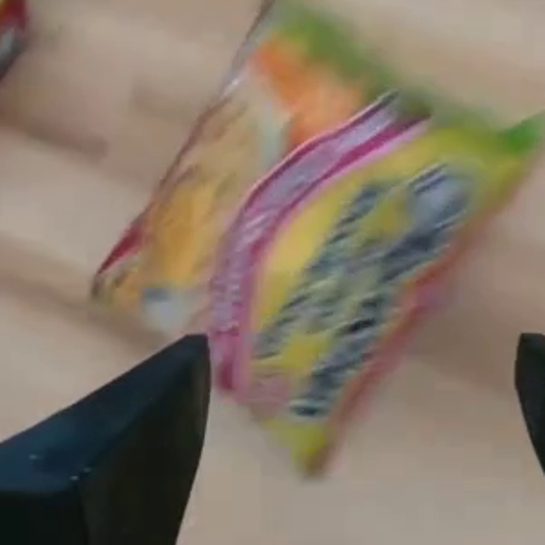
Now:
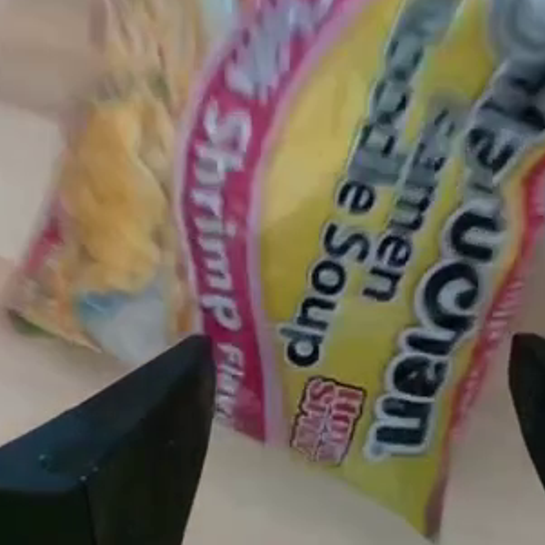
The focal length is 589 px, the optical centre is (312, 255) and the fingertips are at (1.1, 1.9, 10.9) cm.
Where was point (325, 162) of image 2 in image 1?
[303, 251]
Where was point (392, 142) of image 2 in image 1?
[340, 251]
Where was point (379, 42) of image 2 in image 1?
[343, 201]
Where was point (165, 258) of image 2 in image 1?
[202, 279]
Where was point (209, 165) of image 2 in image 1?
[239, 238]
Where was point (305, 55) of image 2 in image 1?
[306, 195]
